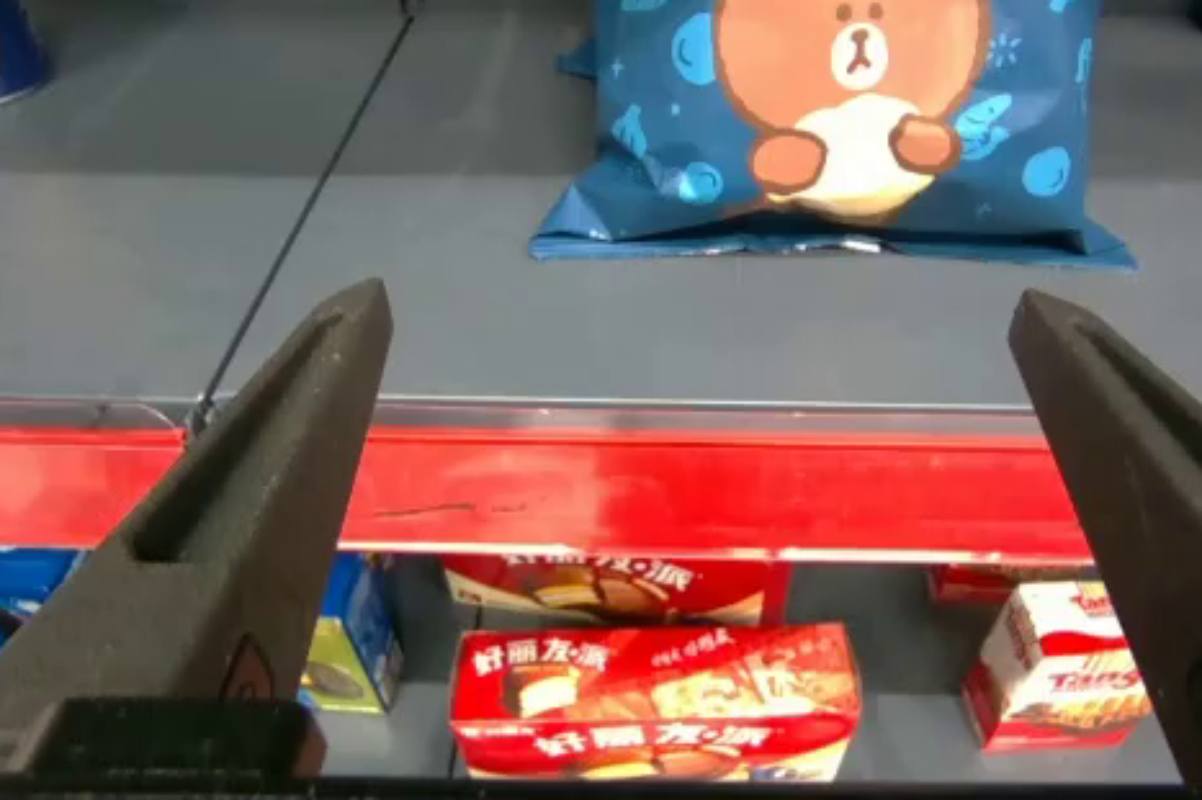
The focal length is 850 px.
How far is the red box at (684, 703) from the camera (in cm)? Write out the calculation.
Physical size ≈ 24.3 cm
Edges: (451, 703), (860, 703)
Size in pixels = 860 - 451 = 409 px
Distance = focal length · physical size / size in pixels = 850 · 24.3 / 409 = 50.5 cm
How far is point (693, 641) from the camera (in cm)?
52.9
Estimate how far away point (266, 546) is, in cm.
8.5
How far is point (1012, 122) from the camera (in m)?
0.279
